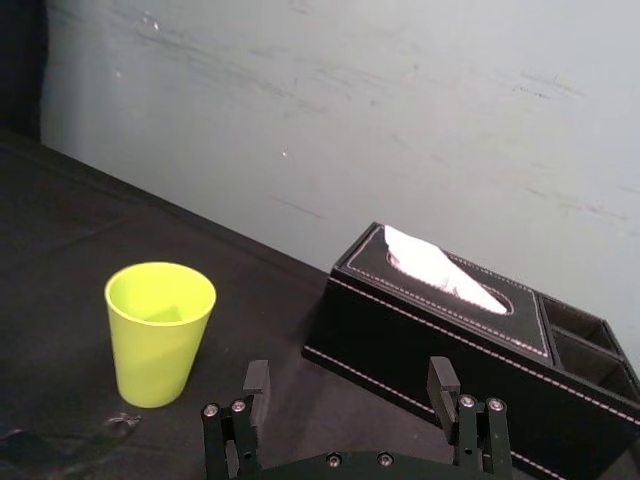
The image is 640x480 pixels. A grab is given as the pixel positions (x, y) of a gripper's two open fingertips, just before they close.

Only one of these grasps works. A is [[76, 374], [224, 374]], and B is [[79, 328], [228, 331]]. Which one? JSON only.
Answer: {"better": "B", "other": "slips"}

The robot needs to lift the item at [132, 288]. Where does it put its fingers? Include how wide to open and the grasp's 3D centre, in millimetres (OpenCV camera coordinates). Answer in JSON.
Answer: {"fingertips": [[84, 324], [224, 330]], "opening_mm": 85, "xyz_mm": [-108, 53, 256]}

